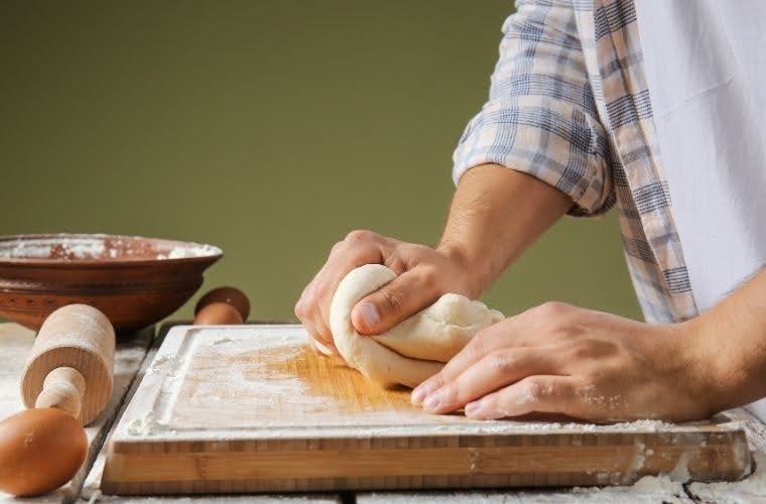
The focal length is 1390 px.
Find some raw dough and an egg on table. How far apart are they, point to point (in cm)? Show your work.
Raw dough: pixel (406, 337), depth ≈ 90.2 cm
Egg on table: pixel (226, 298), depth ≈ 118.5 cm
Difference in the image plane ≈ 15.0 cm
Depth difference = 118.5 - 90.2 = 28.3 cm
Total distance = √(difference in the image plane² + depth difference²) = √(15.0² + 28.3²) = 32.0 cm
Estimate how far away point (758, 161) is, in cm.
93.3
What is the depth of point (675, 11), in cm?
96.4
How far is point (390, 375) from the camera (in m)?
0.883
